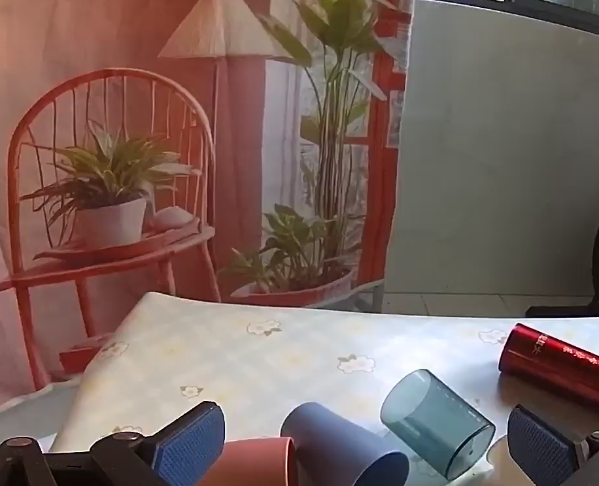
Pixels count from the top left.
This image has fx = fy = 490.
The spot at pixel x=226, y=32 or the spot at pixel x=178, y=403: which one is nearer the camera?
=> The spot at pixel x=178, y=403.
I want to know how far the spot at pixel x=448, y=238 is from the camera. Round it. Don't use digits.
=> Sixty-three inches.
quick q: the spot at pixel x=42, y=176 farther from cam than the spot at pixel x=473, y=61? (Y/N)
=> N.
Which one is more in the foreground, the spot at pixel x=133, y=275 or the spot at pixel x=413, y=145?
=> The spot at pixel x=133, y=275.
